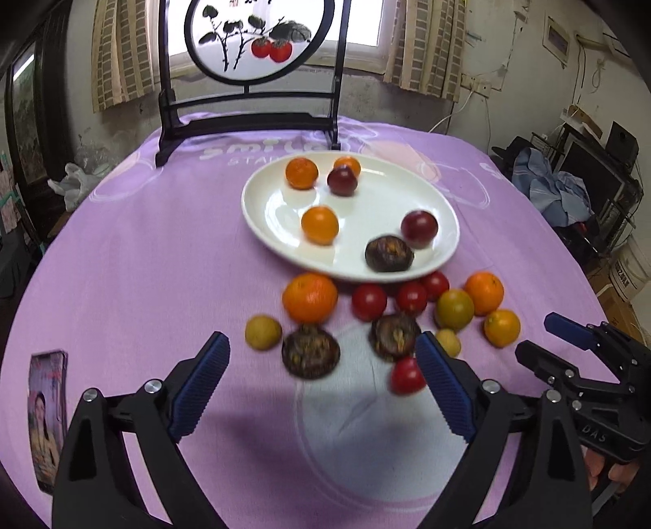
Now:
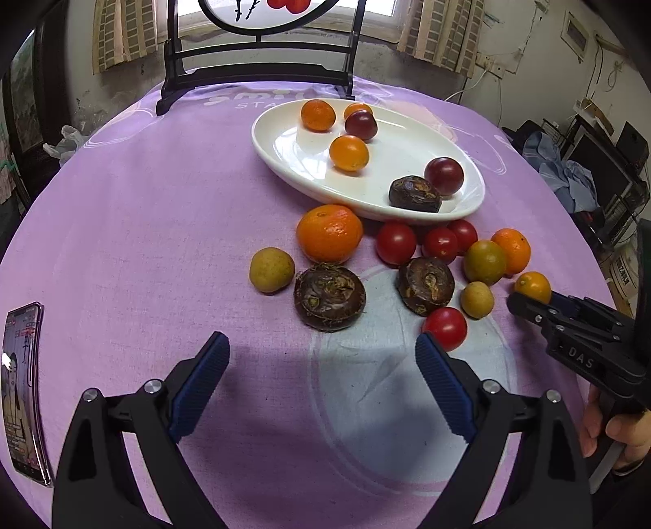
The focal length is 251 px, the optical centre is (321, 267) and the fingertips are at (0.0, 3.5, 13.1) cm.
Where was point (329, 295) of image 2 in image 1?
[308, 354]
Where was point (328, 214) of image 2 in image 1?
[307, 285]
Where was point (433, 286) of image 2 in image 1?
[400, 339]
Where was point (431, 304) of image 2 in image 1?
[397, 356]
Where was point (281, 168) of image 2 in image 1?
[266, 241]
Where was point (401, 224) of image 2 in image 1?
[374, 285]
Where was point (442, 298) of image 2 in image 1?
[408, 350]
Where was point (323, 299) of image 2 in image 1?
[303, 357]
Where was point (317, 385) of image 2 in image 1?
[302, 423]
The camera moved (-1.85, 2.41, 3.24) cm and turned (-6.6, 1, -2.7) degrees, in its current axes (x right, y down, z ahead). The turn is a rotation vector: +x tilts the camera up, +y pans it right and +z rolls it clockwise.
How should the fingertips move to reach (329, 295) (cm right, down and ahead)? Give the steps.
Match in image 1: (308, 354)
Lens distortion: small
Corrected for the turn = (308, 354) rotated by (6.6, -1, 2.7) degrees = (301, 322)
Parallax in x = 301 - 329 = -28 px
Pixels from centre = 301 - 321 = -20 px
Depth = (focal length * move right - pixels from centre * move ahead) / parallax = (251 * (-1.85) - (-20) * 3.24) / (-28) = (-464.35 - (-64.8)) / (-28) = -399.55 / (-28) = 14.3 cm
Right of the camera = (x - centre x) * depth / focal length = (329 - 321) * 14.3 / 251 = 0.5 cm
Down from the camera = (y - centre y) * depth / focal length = (295 - 267) * 14.3 / 251 = 1.6 cm
Offset = (right, down, depth) - fingertips = (0.5, 1.6, 14.3) - (0.0, 3.5, 13.1) = (0.5, -1.9, 1.2) cm
Between the fingers? no
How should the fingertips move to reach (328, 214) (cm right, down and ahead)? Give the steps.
Match in image 1: (307, 285)
Lens distortion: small
Corrected for the turn = (307, 285) rotated by (6.6, -1, 2.7) degrees = (302, 255)
Parallax in y = 255 - 214 = 41 px
Pixels from centre = 255 - 267 = -12 px
Depth = (focal length * move down - pixels from centre * move ahead) / parallax = (251 * 2.41 - (-12) * 3.24) / 41 = (604.91 - (-38.88)) / 41 = 643.79 / 41 = 15.7 cm
Right of the camera = (x - centre x) * depth / focal length = (328 - 321) * 15.7 / 251 = 0.4 cm
Down from the camera = (y - centre y) * depth / focal length = (214 - 267) * 15.7 / 251 = -3.3 cm
Offset = (right, down, depth) - fingertips = (0.4, -3.3, 15.7) - (0.0, 3.5, 13.1) = (0.4, -6.8, 2.6) cm
Between the fingers? no
